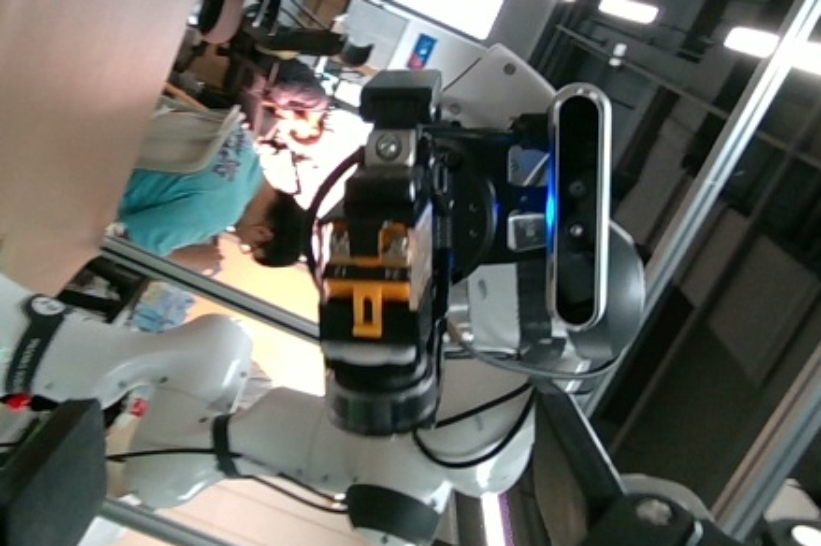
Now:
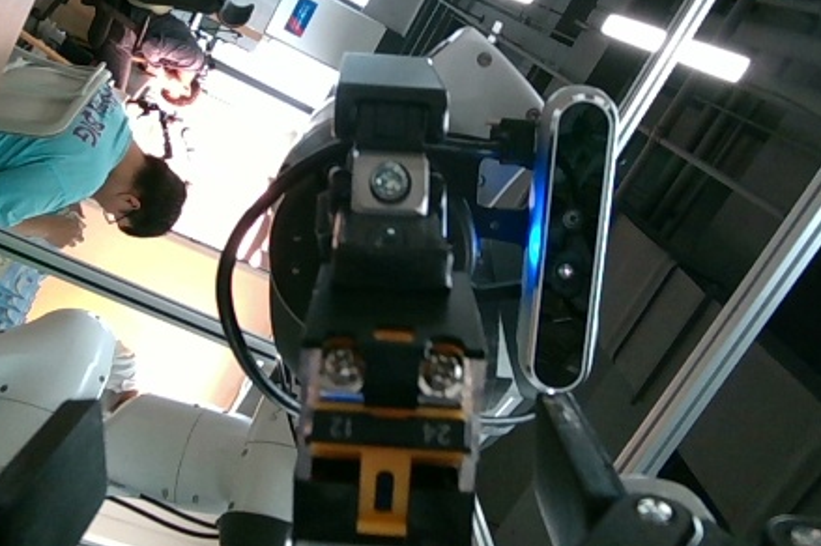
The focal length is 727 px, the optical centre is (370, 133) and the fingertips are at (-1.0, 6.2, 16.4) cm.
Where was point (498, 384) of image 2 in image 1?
[555, 342]
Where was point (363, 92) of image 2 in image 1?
[376, 92]
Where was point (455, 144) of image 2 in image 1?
[477, 133]
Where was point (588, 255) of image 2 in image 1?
[592, 216]
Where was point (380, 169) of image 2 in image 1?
[383, 138]
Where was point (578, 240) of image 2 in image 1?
[584, 204]
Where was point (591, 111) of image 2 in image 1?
[584, 102]
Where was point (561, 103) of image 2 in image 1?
[563, 97]
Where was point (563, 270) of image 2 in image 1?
[574, 229]
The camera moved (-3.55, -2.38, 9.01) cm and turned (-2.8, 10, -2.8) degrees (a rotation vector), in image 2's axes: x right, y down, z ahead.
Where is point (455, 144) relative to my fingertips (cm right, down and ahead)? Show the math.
Match in image 1: (477, 133)
Lens distortion: small
Corrected for the turn = (477, 133) rotated by (2.8, -10, 2.8) degrees = (350, 100)
Shift in x = 350 - 455 = -105 px
Pixels from centre = 350 - 370 = -20 px
Depth = (focal length * move right - pixels from centre * move ahead) / shift = (727 * (-3.55) - (-20) * 9.01) / (-105) = (-2580.85 - (-180.2)) / (-105) = -2400.65 / (-105) = 22.9 cm
Right of the camera = (x - centre x) * depth / focal length = (455 - 370) * 22.9 / 727 = 2.7 cm
Down from the camera = (y - centre y) * depth / focal length = (144 - 133) * 22.9 / 727 = 0.3 cm
Offset = (right, down, depth) - fingertips = (2.7, 0.3, 22.9) - (-1.0, 6.2, 16.4) = (3.7, -5.9, 6.5) cm
Would the fingertips close on that exact spot? no
